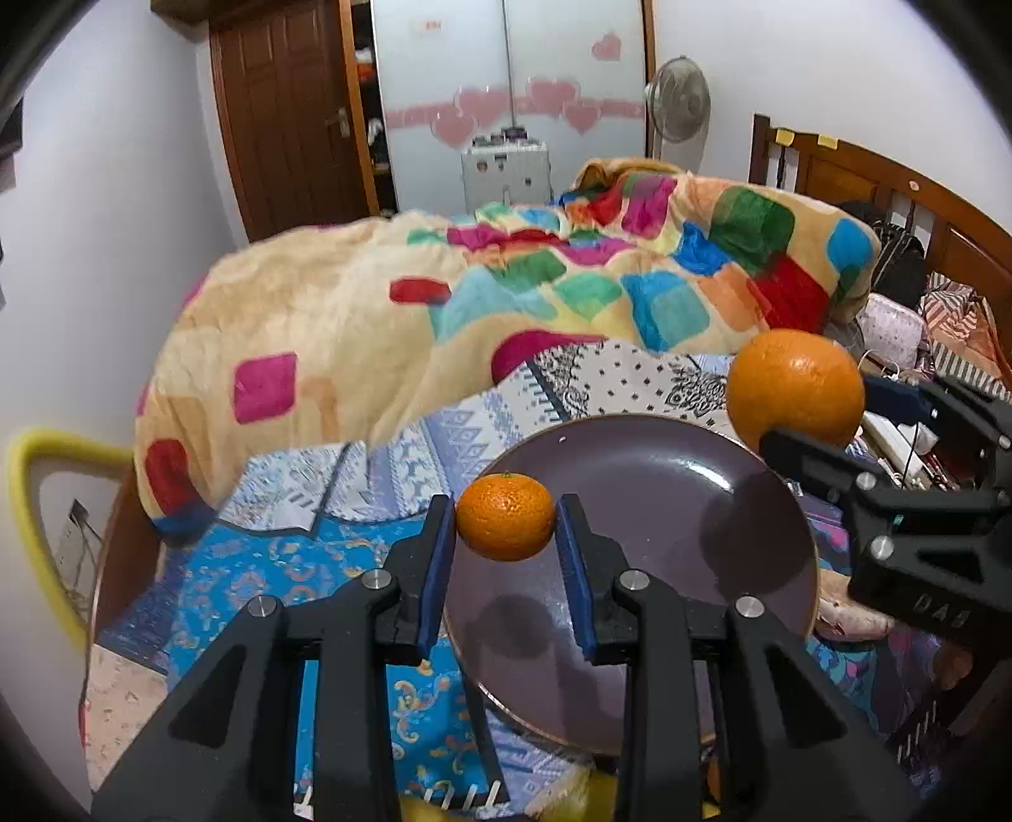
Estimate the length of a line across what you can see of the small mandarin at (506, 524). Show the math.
Real size ≈ 2.8 cm
Edges: (506, 472), (506, 562)
Apparent size = 562 - 472 = 90 px
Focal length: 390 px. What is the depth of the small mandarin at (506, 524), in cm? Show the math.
Depth = focal length × real size / apparent size = 390 × 2.8 / 90 = 12.1 cm
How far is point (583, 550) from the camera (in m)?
0.09
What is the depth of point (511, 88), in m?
1.37
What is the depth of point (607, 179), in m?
0.84
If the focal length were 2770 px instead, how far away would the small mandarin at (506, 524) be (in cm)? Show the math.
Depth = focal length × real size / apparent size = 2770 × 2.8 / 90 = 86.2 cm
